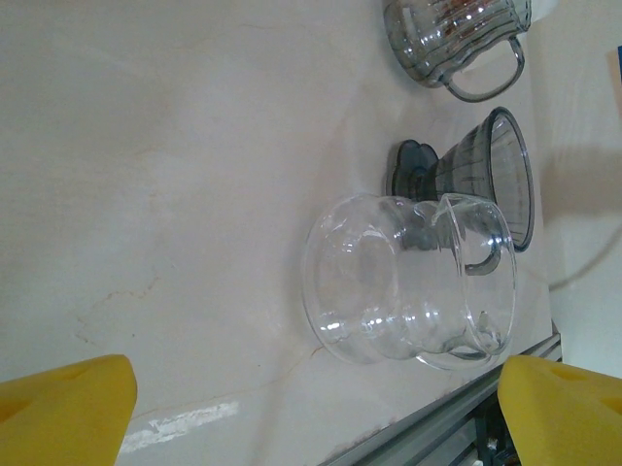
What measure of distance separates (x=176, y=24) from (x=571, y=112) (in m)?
0.757

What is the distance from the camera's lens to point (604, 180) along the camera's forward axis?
0.657 m

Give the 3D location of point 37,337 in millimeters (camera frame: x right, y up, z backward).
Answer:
(-95, -36, -131)

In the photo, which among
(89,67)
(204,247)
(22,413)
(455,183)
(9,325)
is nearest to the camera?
(22,413)

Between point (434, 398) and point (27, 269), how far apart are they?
31.7 centimetres

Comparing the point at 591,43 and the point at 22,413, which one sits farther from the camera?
the point at 591,43

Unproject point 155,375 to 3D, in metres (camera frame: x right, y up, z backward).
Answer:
(-0.065, -0.060, -0.159)

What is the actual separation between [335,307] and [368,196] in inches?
3.44

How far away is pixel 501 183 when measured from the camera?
0.318 meters

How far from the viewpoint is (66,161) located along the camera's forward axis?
14.2 centimetres

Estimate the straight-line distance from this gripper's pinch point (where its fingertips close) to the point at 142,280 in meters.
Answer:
0.098

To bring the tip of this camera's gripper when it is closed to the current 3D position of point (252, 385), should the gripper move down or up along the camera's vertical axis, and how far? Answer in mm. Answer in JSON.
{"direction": "down", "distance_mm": 43}

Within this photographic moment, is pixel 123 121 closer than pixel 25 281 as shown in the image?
No

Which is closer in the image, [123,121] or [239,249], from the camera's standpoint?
[123,121]

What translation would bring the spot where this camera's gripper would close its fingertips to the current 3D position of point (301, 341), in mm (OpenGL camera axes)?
(-7, -28, -128)

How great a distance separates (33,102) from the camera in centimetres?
13.6

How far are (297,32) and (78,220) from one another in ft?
0.581

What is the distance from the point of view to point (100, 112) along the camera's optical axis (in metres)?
0.152

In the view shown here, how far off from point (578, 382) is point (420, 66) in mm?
301

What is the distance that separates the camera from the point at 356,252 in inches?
10.45

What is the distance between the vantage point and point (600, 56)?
26.36 inches

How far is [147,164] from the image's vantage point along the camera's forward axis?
16.5 cm

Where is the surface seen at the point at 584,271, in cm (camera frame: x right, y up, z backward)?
(48.5, -6.9, -67.1)

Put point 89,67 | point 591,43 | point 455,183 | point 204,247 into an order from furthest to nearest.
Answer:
point 591,43 > point 455,183 > point 204,247 > point 89,67

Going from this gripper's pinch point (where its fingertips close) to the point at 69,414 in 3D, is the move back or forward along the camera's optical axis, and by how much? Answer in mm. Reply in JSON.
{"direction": "back", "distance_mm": 22}

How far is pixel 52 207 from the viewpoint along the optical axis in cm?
13.7

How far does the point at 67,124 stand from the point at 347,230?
0.559 feet
